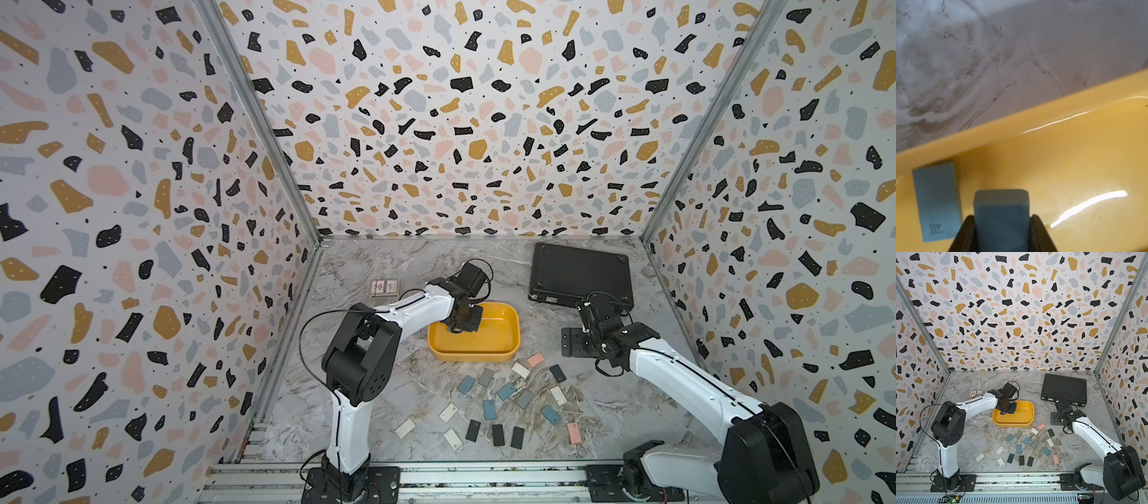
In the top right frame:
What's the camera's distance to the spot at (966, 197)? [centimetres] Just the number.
12.1
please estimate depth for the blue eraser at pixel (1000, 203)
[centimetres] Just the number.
8.3
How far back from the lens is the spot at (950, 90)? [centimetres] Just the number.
11.5
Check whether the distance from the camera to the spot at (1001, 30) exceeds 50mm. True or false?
true
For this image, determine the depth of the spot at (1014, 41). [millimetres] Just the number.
116
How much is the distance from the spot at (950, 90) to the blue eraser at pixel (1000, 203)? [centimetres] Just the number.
7.1
